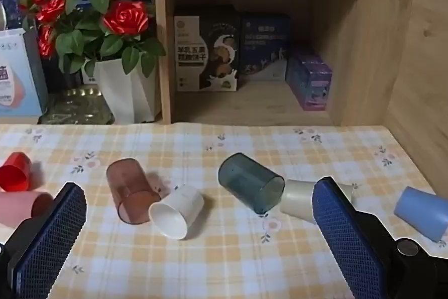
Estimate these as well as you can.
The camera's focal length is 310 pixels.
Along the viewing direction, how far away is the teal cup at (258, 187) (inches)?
About 17.5 inches.

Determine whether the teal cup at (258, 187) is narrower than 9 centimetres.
Yes

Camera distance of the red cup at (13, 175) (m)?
Estimated at 0.500 metres.

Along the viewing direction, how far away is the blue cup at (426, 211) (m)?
0.376 metres from the camera.

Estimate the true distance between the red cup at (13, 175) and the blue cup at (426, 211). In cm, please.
I get 72.5 centimetres.

